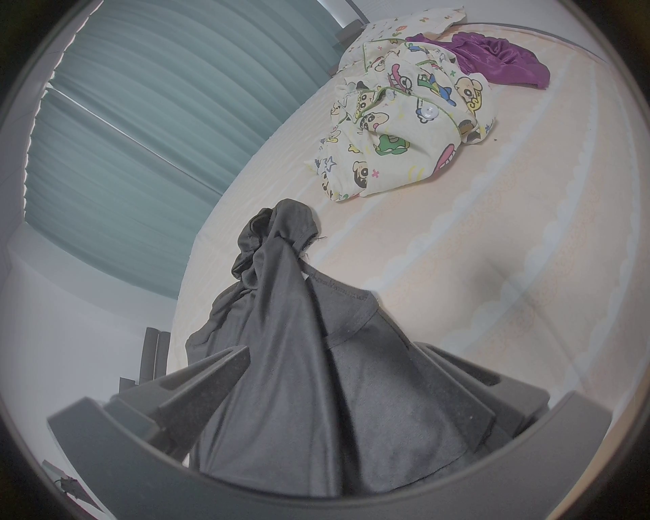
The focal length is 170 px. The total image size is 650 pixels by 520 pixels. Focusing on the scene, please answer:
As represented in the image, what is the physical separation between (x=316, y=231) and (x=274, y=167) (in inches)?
16.04

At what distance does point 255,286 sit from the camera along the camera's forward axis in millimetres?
247

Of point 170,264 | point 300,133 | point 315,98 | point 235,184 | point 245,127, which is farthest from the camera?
point 170,264

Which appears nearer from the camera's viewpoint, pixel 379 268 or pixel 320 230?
pixel 379 268

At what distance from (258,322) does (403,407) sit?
0.606 feet

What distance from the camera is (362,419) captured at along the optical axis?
104 millimetres

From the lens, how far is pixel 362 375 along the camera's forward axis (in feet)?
0.392

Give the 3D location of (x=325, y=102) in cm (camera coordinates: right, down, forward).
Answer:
(0.6, -58.9, 51.8)

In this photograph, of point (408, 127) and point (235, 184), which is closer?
point (408, 127)

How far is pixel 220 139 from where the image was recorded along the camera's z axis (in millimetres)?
1053

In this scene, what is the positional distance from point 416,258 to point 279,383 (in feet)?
0.614

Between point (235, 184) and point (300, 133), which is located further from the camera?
point (235, 184)

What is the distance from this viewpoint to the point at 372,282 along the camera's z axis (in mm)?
151

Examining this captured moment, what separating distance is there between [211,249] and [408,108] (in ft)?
2.313

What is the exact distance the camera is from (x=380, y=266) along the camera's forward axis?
0.153 metres

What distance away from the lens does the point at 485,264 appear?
98 millimetres

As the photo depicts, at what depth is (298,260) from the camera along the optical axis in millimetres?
220

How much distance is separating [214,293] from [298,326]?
0.331 meters

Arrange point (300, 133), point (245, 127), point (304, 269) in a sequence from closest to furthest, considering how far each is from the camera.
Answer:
point (304, 269) → point (300, 133) → point (245, 127)

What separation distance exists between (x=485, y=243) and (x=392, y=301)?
8.6 cm

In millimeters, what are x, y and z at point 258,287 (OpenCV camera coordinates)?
(-86, 35, 221)

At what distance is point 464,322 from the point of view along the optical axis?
0.311ft

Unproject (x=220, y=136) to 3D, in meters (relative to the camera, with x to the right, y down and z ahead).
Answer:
(-0.788, -0.941, 1.033)
